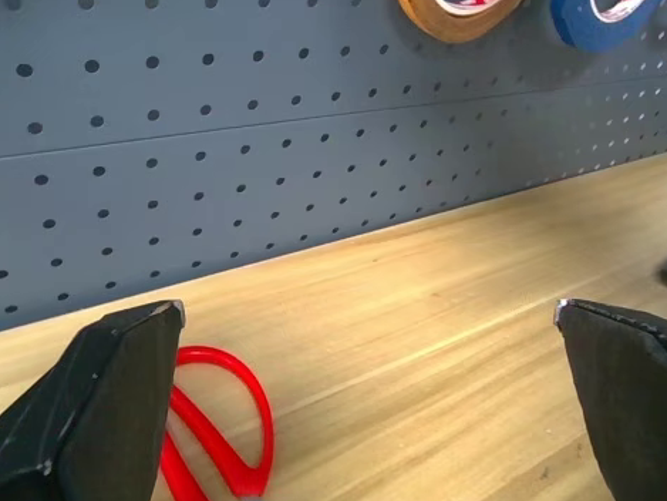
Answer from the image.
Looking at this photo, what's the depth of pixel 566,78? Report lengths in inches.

15.7

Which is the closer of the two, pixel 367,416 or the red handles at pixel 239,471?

red handles at pixel 239,471

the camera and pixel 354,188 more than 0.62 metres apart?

No.

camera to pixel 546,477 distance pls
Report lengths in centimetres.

27.3

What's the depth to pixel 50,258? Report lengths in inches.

10.8

